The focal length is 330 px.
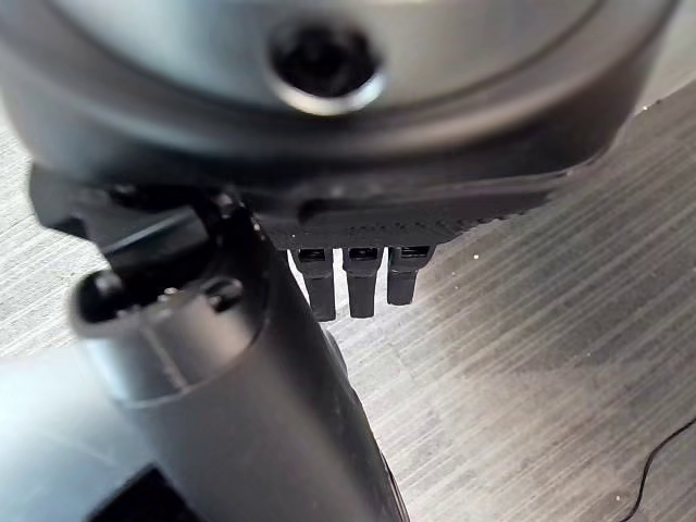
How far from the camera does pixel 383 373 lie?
57.7 cm

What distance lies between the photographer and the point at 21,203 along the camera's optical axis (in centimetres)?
57.0

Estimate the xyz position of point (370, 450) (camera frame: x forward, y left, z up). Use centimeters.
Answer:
(8.4, -0.6, -4.5)

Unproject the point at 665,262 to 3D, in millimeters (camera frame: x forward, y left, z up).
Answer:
(635, -625, 21)

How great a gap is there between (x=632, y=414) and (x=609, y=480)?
129 millimetres

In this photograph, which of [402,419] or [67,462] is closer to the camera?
[67,462]

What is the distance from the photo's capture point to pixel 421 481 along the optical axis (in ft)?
1.894

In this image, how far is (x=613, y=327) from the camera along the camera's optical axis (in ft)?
2.020

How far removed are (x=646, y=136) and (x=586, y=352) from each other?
0.448 m

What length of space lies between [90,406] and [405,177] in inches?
2.98

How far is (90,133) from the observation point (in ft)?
0.157

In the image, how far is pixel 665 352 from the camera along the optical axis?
0.625 m

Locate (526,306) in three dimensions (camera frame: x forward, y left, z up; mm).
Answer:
(602, -333, -61)

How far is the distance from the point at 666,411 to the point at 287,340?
2.883 ft

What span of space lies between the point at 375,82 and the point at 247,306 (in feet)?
0.131

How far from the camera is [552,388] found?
600 millimetres

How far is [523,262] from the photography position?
1.987ft

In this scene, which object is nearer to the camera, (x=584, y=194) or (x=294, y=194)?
(x=294, y=194)

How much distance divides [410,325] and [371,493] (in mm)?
518

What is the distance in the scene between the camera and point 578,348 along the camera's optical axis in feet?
1.992

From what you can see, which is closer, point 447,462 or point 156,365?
point 156,365
